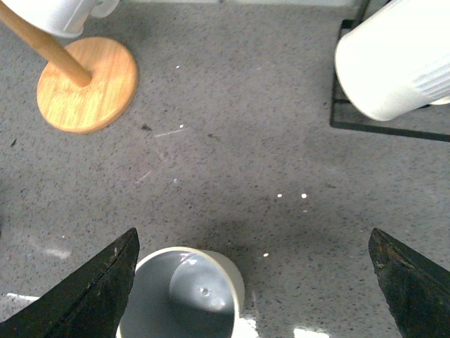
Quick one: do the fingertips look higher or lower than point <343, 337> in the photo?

higher

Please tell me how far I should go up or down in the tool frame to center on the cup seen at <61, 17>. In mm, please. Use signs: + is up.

+66

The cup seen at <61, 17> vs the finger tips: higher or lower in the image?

higher

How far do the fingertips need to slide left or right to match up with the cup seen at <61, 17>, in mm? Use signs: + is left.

+139

